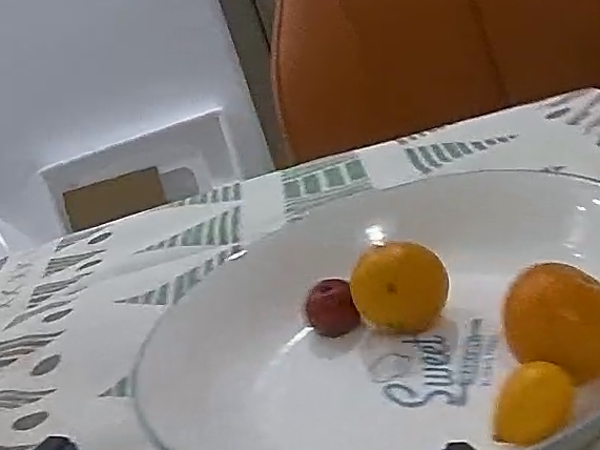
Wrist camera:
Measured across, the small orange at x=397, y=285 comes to 0.039 m.
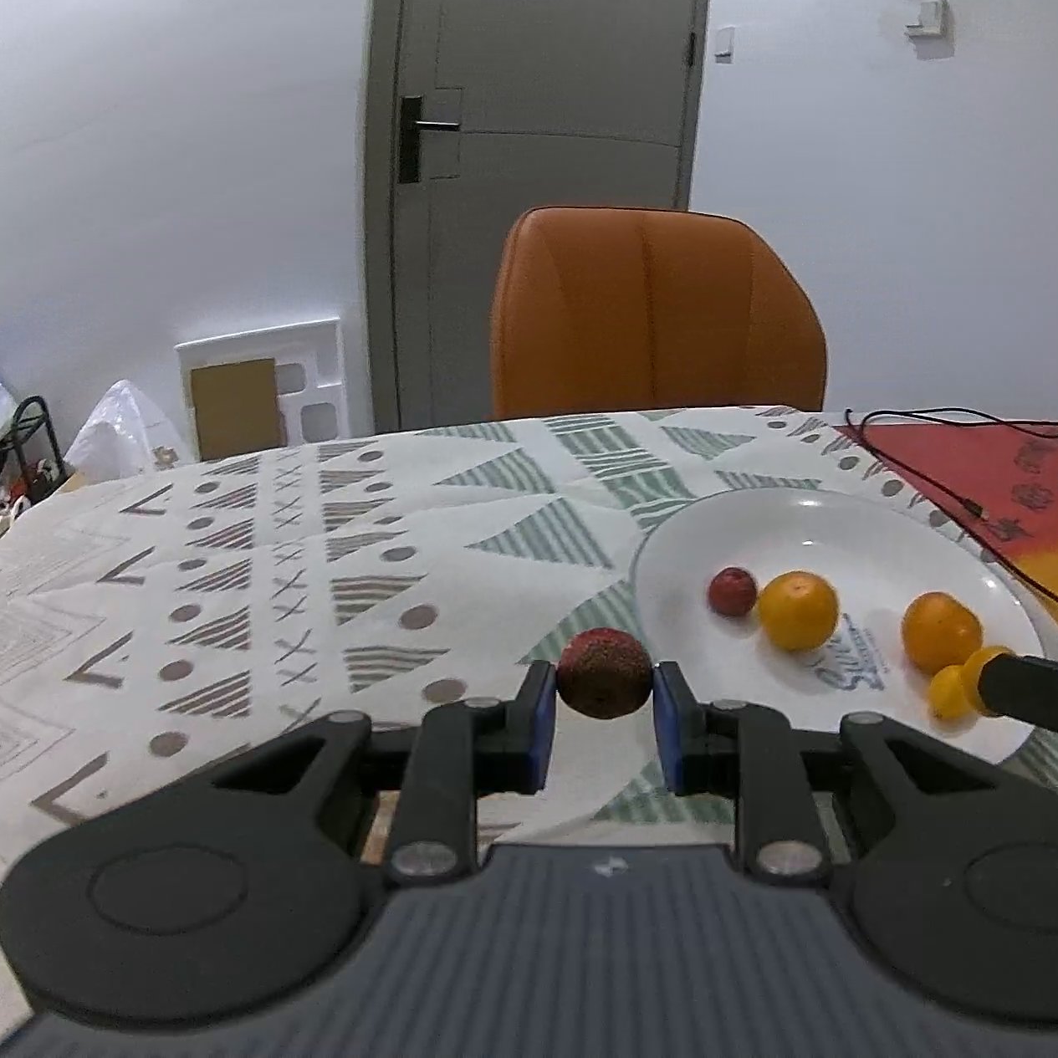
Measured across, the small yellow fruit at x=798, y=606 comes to 0.038 m.
